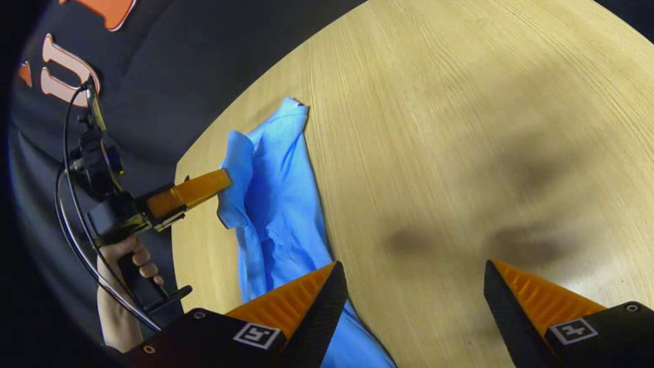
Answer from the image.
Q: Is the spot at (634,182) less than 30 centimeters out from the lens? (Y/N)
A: Y.
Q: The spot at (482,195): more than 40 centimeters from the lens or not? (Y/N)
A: N.
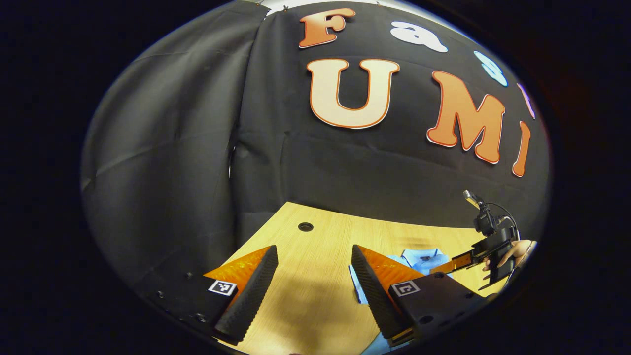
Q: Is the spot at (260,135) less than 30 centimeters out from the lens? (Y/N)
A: N.
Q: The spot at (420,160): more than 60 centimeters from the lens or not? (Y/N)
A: N.
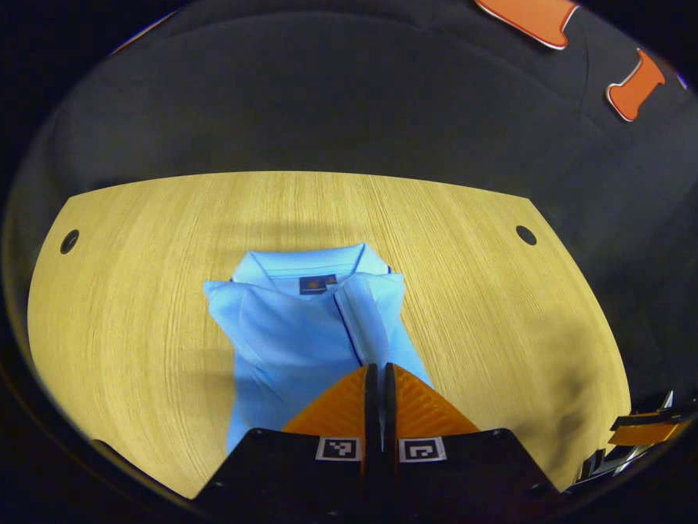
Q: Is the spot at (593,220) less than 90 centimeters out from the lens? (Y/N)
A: Y.
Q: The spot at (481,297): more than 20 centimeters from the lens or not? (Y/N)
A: Y.
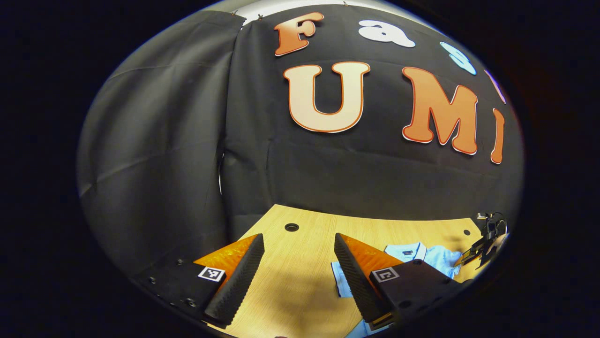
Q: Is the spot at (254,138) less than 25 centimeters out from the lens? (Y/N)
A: N.
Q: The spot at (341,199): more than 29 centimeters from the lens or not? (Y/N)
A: Y.
